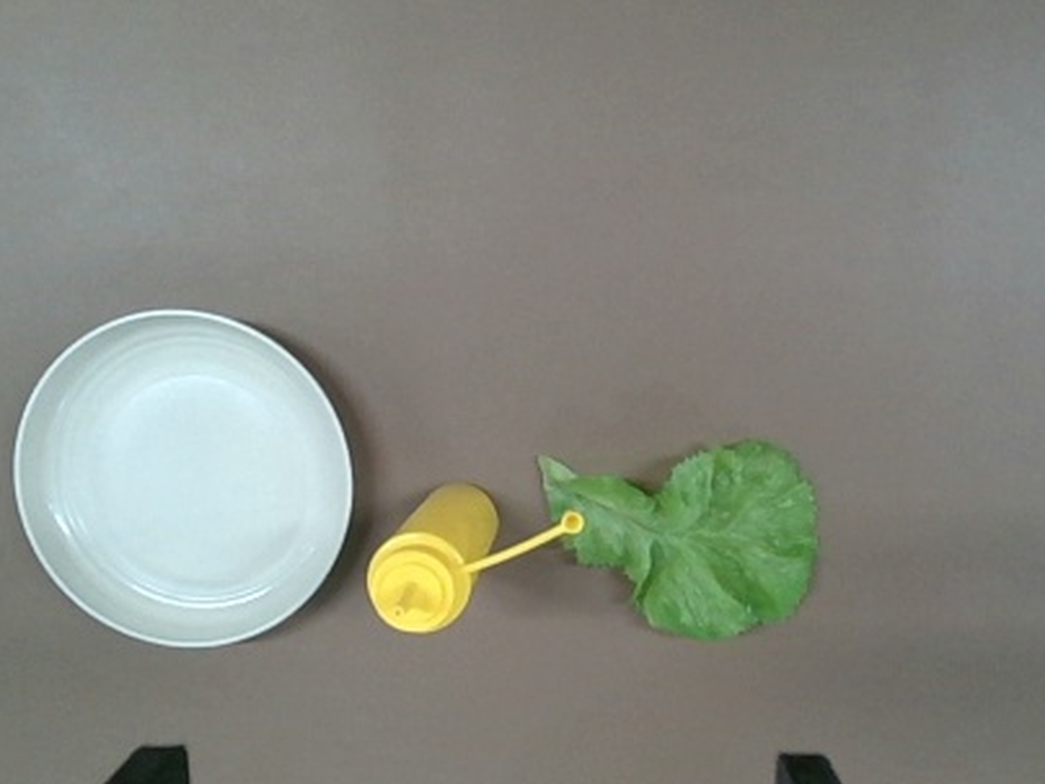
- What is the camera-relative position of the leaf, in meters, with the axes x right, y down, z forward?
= (0.090, 0.079, 0.577)
